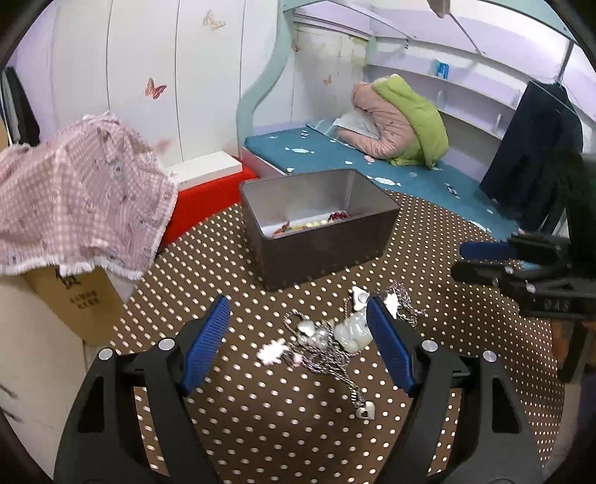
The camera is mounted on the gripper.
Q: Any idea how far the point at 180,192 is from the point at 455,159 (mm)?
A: ~1798 mm
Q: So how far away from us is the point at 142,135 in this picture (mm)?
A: ~967 mm
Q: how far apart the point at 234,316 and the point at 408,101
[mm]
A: ~1436 mm
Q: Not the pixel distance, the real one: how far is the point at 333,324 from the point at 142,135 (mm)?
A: ~1369 mm
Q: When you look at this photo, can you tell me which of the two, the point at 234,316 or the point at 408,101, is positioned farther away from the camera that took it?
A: the point at 408,101
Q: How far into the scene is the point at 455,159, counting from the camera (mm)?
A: ~1308 mm
